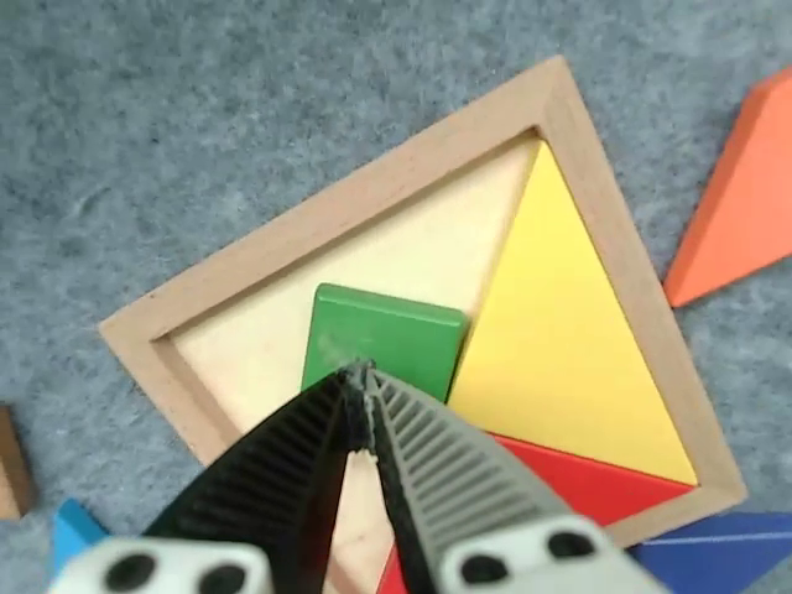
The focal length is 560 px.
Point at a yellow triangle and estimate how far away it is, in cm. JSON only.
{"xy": [553, 374], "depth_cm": 13.4}
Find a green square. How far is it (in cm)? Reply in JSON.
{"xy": [411, 339], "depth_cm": 13.1}
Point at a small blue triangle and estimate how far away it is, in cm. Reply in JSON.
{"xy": [715, 556], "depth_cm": 15.1}
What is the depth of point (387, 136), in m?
0.126
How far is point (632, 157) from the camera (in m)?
0.126
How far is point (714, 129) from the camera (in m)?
0.123
